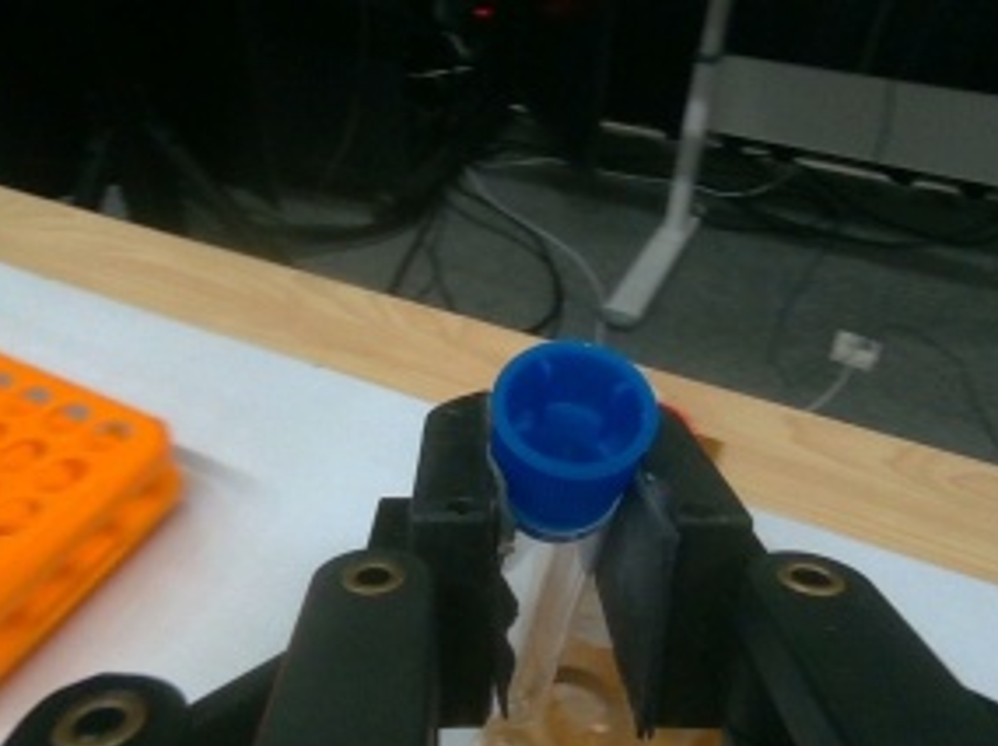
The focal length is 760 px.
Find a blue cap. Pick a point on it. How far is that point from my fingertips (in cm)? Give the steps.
Where the fingertips would meet: at (531, 463), depth: about 11.2 cm
Blue cap: at (572, 394), depth: about 9.4 cm
Forward = object depth - fingertip depth = 9.4 - 11.2 = -1.8 cm
Right of the fingertips: about 0.4 cm
Down from the fingertips: about -1.0 cm
Total distance = sqrt(forward^2 + right^2 + down^2) = sqrt((-1.8)^2 + 0.4^2 + (-1.0)^2) = 2.1 cm
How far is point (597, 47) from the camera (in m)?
1.471
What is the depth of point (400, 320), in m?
0.465
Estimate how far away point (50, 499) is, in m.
0.271
